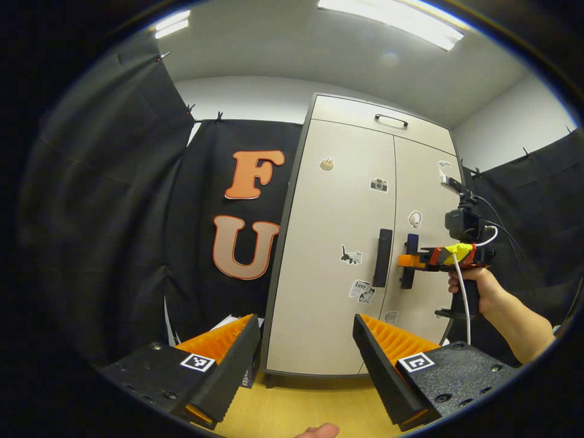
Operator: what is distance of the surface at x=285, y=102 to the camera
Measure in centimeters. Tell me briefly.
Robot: The distance from the camera to the surface at x=285, y=102 is 155.4 cm.
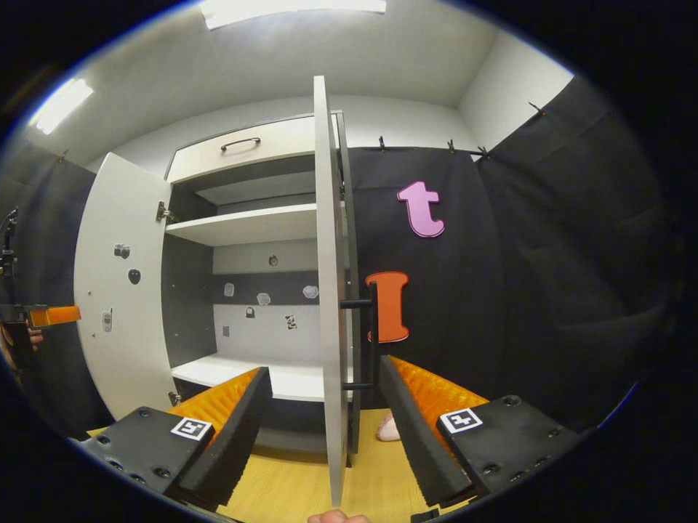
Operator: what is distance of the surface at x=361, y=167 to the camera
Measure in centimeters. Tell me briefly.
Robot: The distance from the camera to the surface at x=361, y=167 is 102.0 cm.
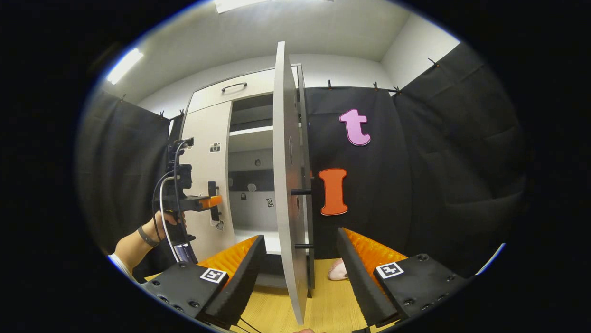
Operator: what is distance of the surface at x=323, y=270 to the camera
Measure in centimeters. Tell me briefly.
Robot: The distance from the camera to the surface at x=323, y=270 is 64.6 cm.
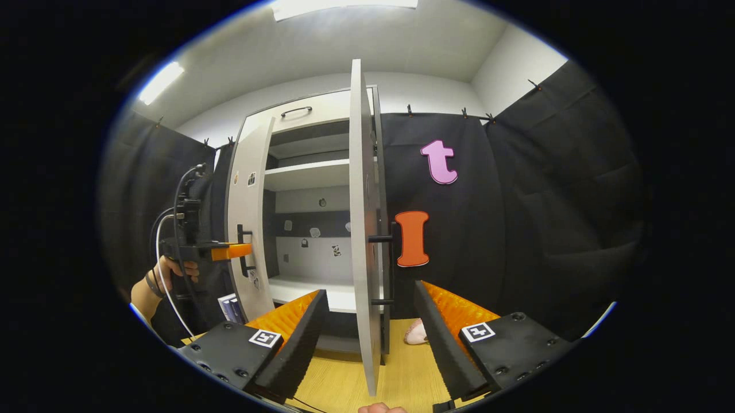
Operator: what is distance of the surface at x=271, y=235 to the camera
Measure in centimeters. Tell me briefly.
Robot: The distance from the camera to the surface at x=271, y=235 is 78.3 cm.
